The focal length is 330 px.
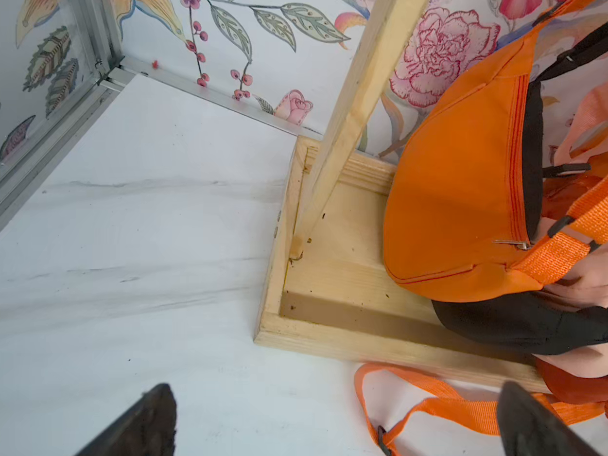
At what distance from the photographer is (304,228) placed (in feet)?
1.060

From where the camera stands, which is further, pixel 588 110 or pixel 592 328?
pixel 588 110

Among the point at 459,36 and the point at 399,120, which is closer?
the point at 459,36

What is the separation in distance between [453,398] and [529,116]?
28.0cm

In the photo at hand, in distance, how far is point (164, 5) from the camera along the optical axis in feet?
1.431

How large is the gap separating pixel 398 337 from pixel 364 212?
0.518 ft

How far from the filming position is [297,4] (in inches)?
15.54

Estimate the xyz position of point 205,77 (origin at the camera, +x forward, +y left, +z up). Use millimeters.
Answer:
(505, 145, 214)

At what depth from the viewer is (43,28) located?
40.9 cm

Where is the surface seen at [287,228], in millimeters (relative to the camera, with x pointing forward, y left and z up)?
(346, 15, 0)

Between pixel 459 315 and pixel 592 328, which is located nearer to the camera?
pixel 592 328

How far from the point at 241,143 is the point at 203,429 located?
315mm

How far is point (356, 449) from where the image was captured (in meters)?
0.314

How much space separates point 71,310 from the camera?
31.8cm

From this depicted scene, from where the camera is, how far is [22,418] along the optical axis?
0.912 ft

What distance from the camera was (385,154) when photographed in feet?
1.756

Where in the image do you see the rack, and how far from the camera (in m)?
(331,336), 0.308 m

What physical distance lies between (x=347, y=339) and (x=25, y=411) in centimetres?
25.8
